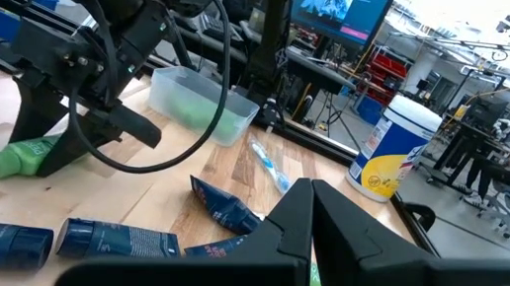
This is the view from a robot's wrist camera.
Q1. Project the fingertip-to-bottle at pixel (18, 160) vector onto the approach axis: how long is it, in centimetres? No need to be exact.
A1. 18

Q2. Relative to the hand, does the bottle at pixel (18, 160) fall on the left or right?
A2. left

